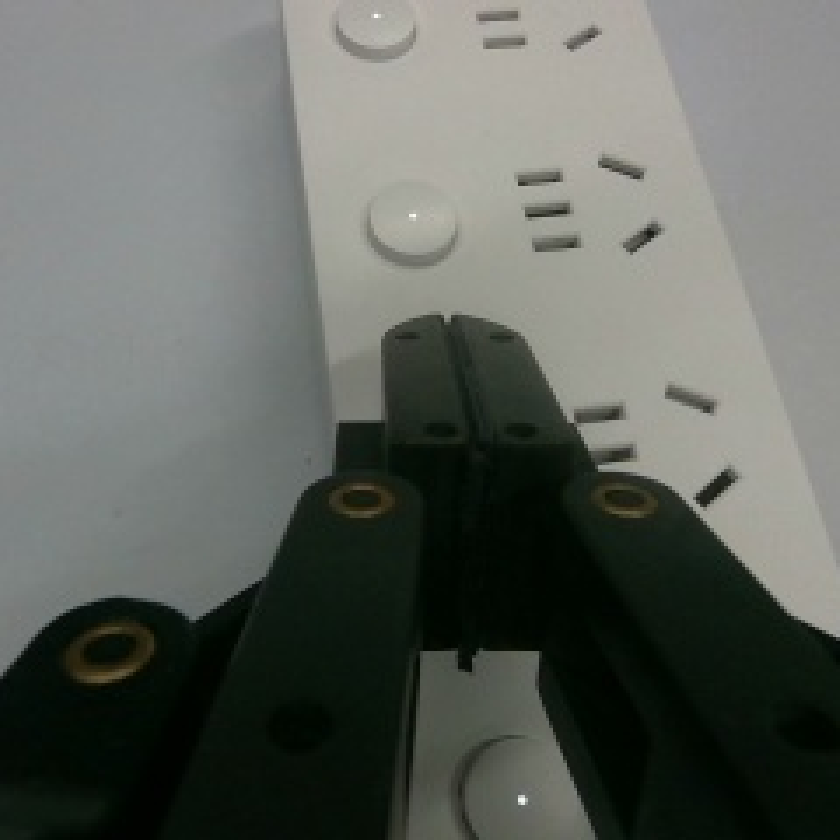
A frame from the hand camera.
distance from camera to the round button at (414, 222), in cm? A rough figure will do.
~12 cm
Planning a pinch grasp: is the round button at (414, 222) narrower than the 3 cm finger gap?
yes
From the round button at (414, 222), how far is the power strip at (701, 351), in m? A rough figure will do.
~0.05 m
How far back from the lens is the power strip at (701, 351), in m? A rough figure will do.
~0.12 m
